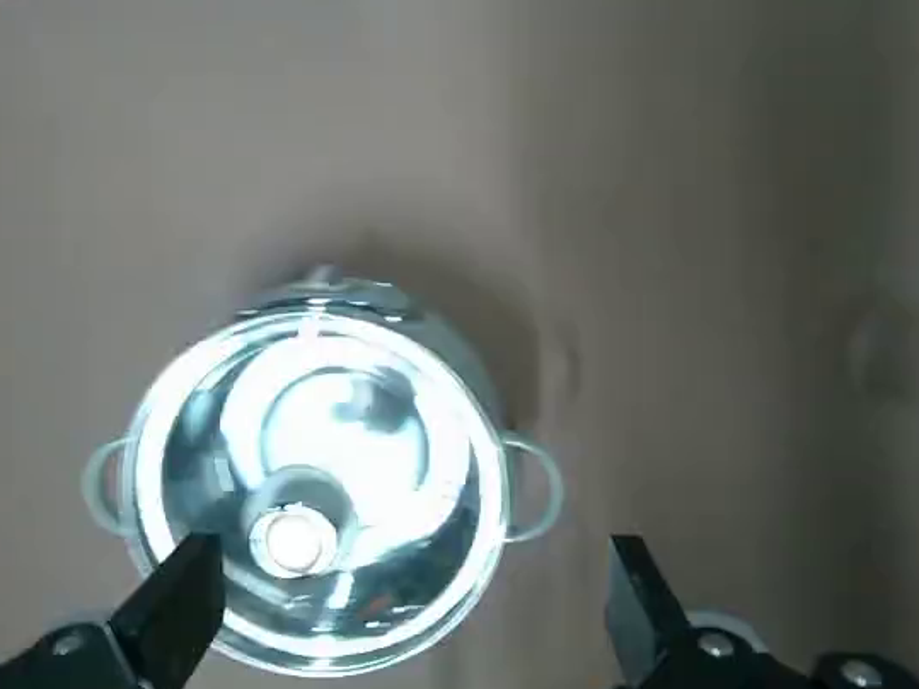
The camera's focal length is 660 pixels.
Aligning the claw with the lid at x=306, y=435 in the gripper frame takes 4 inches left and 3 inches down.
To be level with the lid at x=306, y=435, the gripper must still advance 13 inches.
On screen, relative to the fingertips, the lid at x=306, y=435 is higher.
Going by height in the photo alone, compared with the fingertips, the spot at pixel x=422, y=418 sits higher.
